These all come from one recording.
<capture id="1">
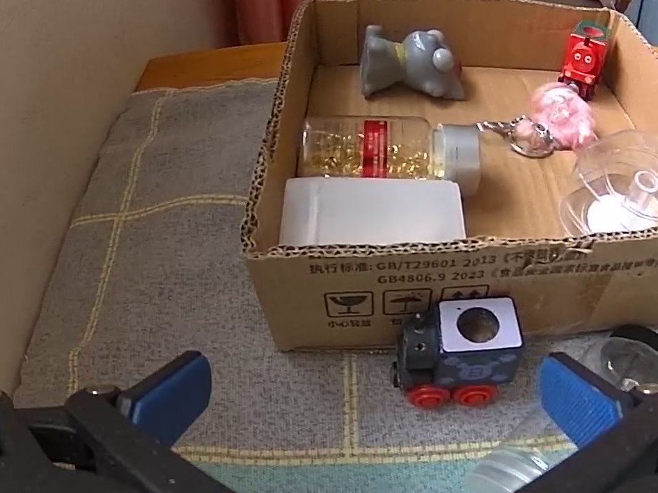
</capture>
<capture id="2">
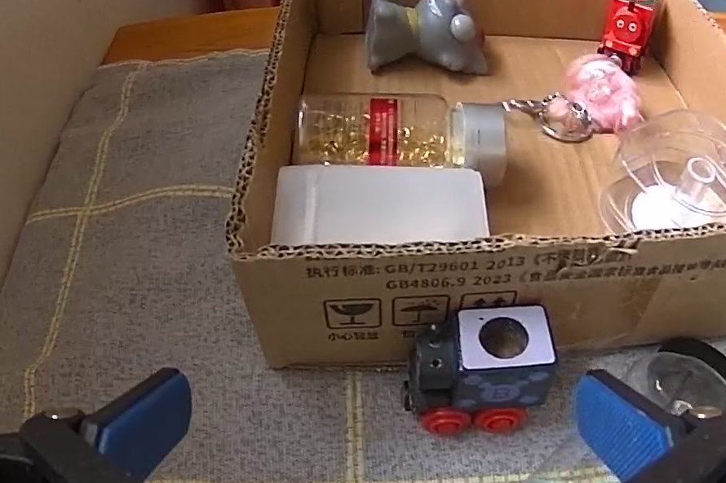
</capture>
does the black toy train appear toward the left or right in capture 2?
right
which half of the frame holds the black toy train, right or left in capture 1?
right
